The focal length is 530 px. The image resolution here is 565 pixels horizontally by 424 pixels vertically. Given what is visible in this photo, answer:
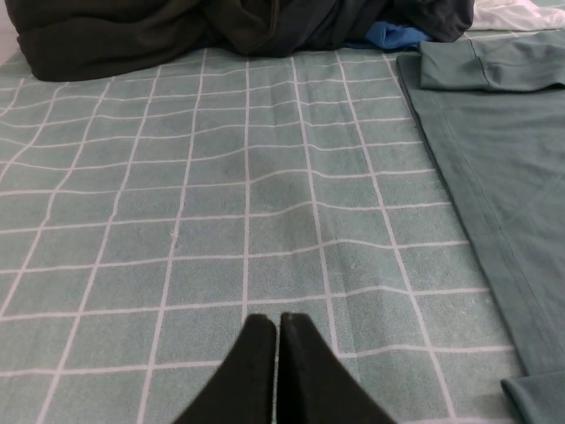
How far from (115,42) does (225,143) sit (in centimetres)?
20.4

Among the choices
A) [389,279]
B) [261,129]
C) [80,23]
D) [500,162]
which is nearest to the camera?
[389,279]

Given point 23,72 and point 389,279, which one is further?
point 23,72

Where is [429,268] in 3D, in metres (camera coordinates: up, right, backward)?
(-0.033, 0.086, -0.312)

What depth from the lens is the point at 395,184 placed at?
38.0 cm

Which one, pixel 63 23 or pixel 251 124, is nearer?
pixel 251 124

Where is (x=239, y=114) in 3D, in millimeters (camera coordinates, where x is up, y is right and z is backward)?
(88, -39, -477)

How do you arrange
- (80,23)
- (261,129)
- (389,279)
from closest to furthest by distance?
(389,279), (261,129), (80,23)

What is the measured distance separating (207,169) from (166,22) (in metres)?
0.231

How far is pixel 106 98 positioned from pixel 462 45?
0.355m

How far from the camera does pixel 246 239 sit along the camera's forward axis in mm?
341

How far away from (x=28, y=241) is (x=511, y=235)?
0.310 meters

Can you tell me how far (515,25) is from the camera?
1.957 feet

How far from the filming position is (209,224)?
13.99 inches

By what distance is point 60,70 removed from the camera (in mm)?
554

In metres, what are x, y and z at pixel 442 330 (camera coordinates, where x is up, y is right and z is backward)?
(-0.061, 0.083, -0.277)

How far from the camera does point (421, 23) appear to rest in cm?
55.8

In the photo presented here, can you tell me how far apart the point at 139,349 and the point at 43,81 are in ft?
1.291

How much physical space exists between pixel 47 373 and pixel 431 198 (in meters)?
0.258

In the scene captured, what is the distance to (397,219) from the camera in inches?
13.75

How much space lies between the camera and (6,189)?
0.401 meters

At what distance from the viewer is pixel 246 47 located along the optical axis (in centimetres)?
56.1
